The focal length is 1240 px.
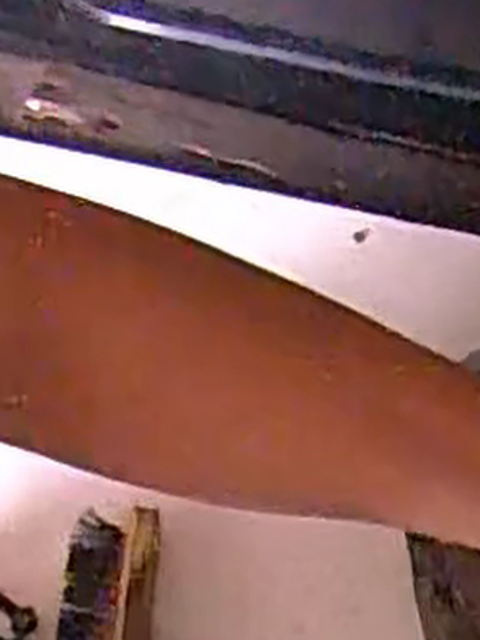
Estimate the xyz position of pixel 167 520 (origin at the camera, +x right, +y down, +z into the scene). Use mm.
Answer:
(-40, 111, 721)

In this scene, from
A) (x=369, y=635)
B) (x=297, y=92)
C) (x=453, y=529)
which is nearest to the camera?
(x=453, y=529)

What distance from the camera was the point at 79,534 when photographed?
2.390 ft

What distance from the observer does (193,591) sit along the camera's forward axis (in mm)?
706

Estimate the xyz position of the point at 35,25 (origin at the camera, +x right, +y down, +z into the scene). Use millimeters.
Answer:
(-145, -208, 868)

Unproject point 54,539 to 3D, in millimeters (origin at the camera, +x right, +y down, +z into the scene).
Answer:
(-103, 122, 727)

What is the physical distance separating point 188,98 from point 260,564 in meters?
0.340

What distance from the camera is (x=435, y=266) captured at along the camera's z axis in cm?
82.6

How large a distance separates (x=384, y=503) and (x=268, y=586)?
288 mm

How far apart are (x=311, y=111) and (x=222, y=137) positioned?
0.073 meters

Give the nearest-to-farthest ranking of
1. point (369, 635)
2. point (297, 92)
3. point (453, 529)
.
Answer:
point (453, 529) → point (369, 635) → point (297, 92)

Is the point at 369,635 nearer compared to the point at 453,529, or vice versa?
the point at 453,529

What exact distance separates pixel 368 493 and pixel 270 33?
450 millimetres

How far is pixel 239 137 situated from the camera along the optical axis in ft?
2.872

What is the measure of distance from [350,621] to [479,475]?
29.1 cm

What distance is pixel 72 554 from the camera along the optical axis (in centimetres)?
72.6

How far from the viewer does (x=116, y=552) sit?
723mm

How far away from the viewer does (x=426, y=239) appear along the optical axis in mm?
814

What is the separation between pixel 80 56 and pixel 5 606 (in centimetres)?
38.2

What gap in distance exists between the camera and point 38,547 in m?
0.727

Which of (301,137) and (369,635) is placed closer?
(369,635)

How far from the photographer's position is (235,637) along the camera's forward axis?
696 mm
